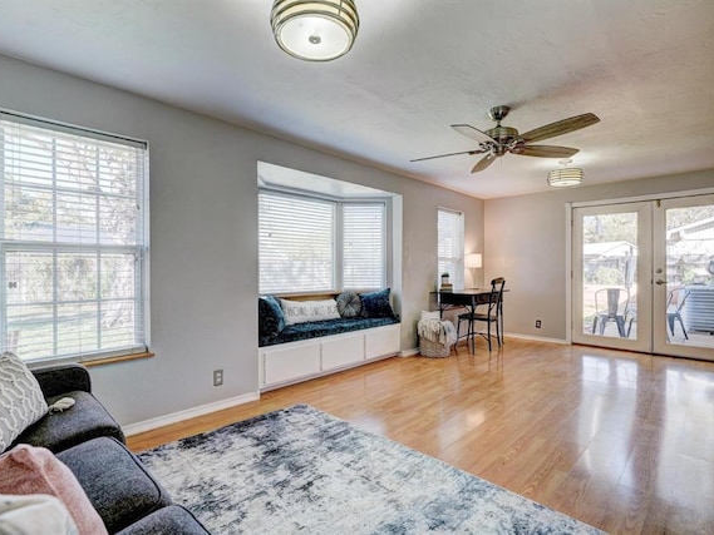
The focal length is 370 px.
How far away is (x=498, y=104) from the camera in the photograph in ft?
9.16

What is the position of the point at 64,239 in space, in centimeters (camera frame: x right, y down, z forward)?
(-190, -18, 234)

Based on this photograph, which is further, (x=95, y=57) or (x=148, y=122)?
(x=148, y=122)

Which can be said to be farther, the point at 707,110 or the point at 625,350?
the point at 625,350

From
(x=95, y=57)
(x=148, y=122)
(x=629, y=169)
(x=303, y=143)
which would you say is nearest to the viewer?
(x=95, y=57)

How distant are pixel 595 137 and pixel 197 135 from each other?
3502 mm

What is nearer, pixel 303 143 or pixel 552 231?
pixel 303 143

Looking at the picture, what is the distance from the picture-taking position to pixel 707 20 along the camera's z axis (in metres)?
1.87

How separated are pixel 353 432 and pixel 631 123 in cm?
335

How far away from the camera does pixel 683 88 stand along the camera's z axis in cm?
258

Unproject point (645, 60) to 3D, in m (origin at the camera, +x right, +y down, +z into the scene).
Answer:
(1.68, -1.21, 2.23)

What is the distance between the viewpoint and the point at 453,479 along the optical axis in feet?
6.77

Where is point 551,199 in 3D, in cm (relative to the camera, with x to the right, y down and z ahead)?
(299, -105, 586)

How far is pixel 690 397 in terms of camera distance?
11.2 ft

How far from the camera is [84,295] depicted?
2430 mm

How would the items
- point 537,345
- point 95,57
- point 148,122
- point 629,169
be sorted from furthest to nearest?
point 537,345 → point 629,169 → point 148,122 → point 95,57

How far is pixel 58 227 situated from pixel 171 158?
34.5 inches

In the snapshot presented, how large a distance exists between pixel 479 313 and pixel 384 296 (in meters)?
2.27

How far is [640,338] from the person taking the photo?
5.18 meters

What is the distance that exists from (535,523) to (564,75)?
2.52 metres

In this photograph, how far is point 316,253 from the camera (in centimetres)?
477

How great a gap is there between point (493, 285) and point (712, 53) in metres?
3.50

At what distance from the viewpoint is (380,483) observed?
201 centimetres
